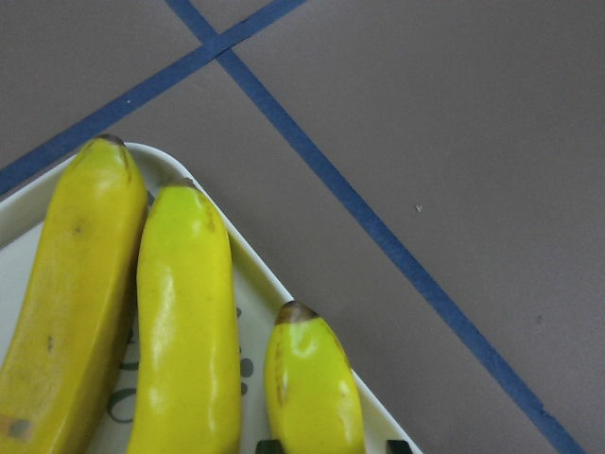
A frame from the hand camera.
The spot at pixel x=508, y=185 has a depth from the camera of 22.5 centimetres.
Along the camera's viewing axis, the spot at pixel x=502, y=51 is 24.4 centimetres out.
Of the spot at pixel x=58, y=367 and the spot at pixel x=595, y=71, the one sitting further away is the spot at pixel x=595, y=71.
